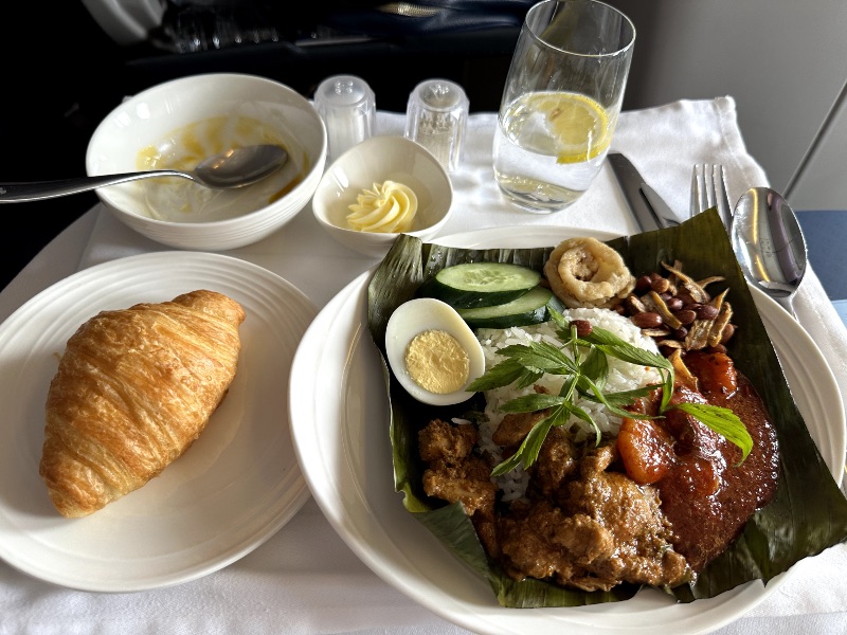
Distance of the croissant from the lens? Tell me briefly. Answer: About 0.36 m.
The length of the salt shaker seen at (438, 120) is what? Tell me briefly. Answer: My estimate is 0.05 m.
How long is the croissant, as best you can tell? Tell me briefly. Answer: Best guess, 0.11 m.
